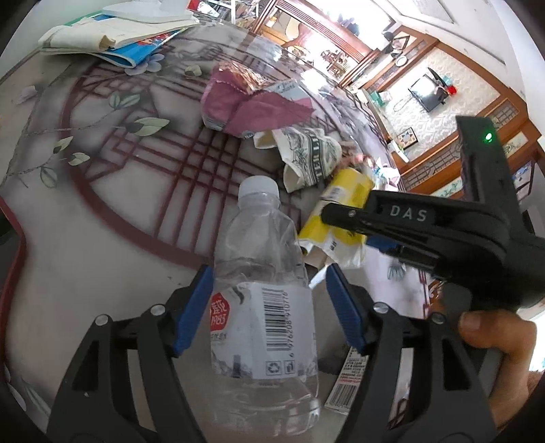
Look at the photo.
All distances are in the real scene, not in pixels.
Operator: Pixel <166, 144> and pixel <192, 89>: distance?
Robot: Just about 103 mm.
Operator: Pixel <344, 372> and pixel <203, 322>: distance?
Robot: Just about 143 mm.
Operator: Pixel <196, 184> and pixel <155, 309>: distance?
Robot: Just about 114 mm.
